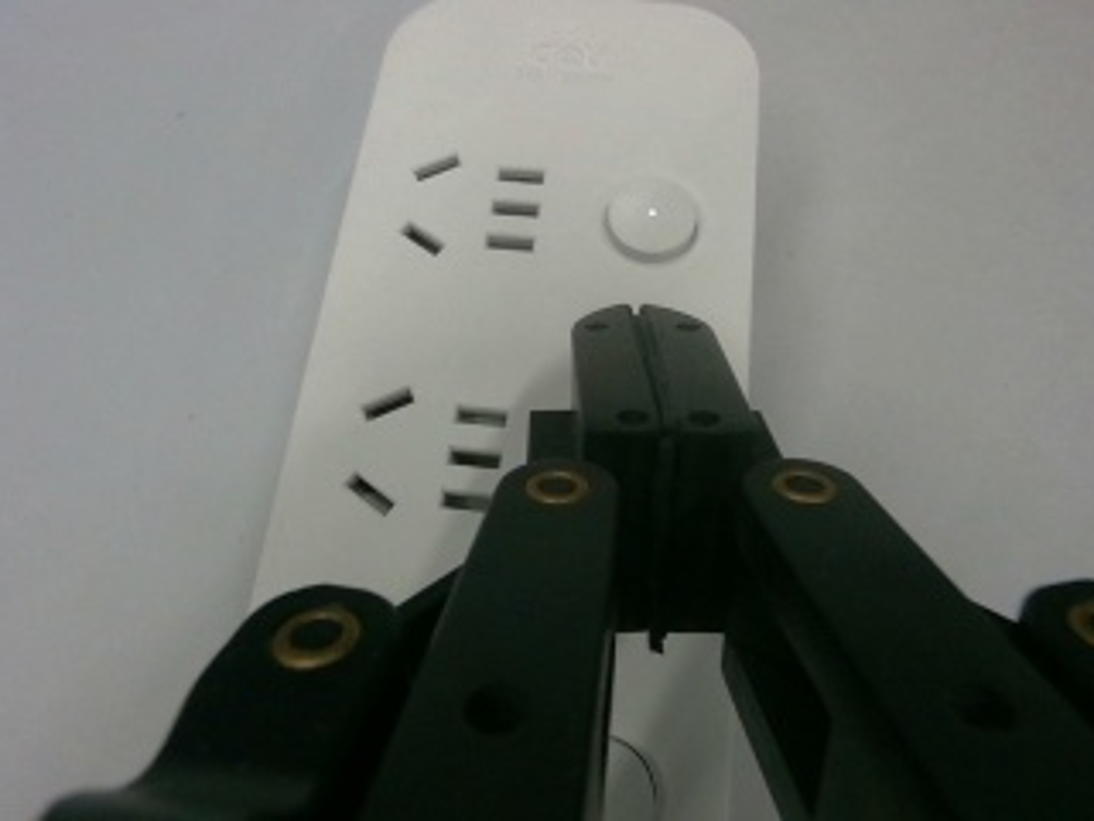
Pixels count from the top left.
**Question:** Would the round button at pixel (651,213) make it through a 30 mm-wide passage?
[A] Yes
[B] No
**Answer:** A

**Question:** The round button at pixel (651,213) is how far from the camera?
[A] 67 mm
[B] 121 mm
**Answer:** B

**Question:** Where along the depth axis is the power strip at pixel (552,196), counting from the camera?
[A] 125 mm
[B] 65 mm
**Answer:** A

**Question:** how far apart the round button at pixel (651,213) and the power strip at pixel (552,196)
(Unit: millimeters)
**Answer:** 17 mm.

